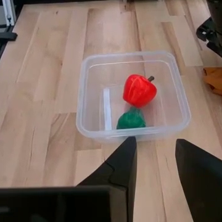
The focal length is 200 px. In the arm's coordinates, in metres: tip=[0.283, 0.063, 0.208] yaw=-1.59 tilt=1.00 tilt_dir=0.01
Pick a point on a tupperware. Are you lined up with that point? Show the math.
Tupperware: at (87, 92)
Where the gripper would land if it went straight down: (148, 217)
Offset right in the picture ~ -0.097 m
Offset up in the picture ~ 0.181 m
Picture right, in the arm's axes = (cos(yaw), sin(yaw)) = (cos(-1.59), sin(-1.59)) = (-0.019, -1.000)
Picture up, in the arm's axes = (-sin(yaw), cos(yaw)) = (1.000, -0.019)
Move = offset right * picture right + offset up * picture up = -0.097 * (-0.019, -1.000) + 0.181 * (1.000, -0.019) = (0.183, 0.094) m
Goal = tip + move = (0.283, 0.063) + (0.183, 0.094) = (0.466, 0.157) m
Distance to move = sqrt(0.183**2 + 0.094**2) = 0.206 m
Lined up (within 0.02 m)? 0.206 >= 0.02, so no
